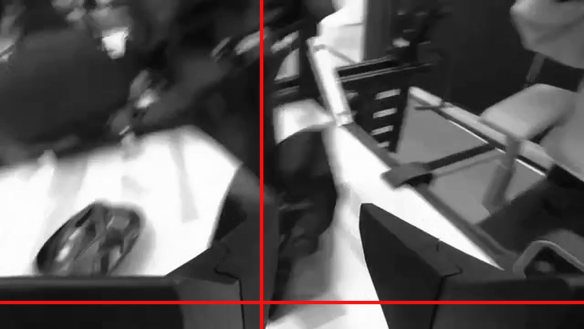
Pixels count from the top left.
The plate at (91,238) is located 10 inches from the end effector's fingertips.
